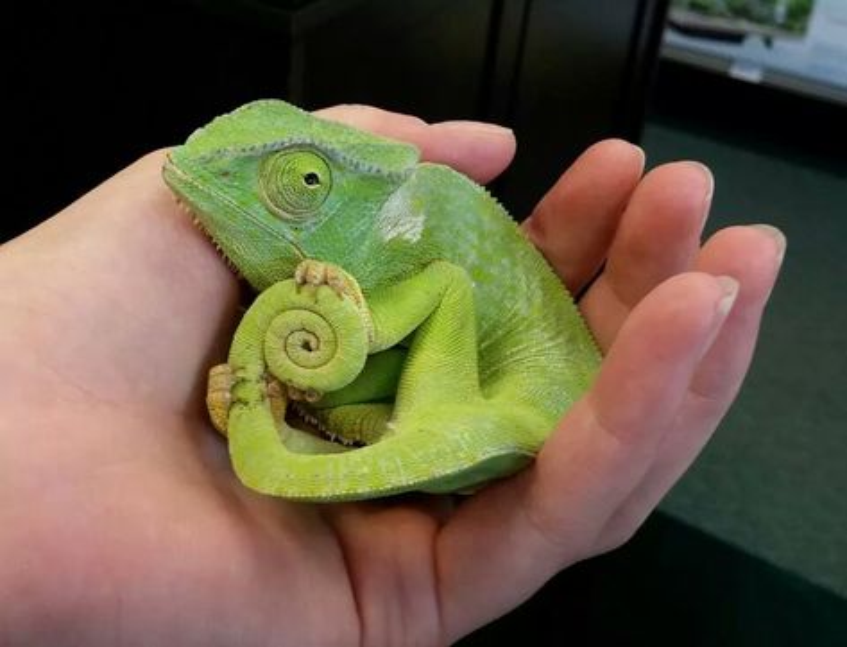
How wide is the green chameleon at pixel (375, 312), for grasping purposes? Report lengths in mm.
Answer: The width across the green chameleon at pixel (375, 312) works out to 51 millimeters.
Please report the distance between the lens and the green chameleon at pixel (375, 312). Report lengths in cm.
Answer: Measured from the camera, the green chameleon at pixel (375, 312) is 27.1 centimeters away.
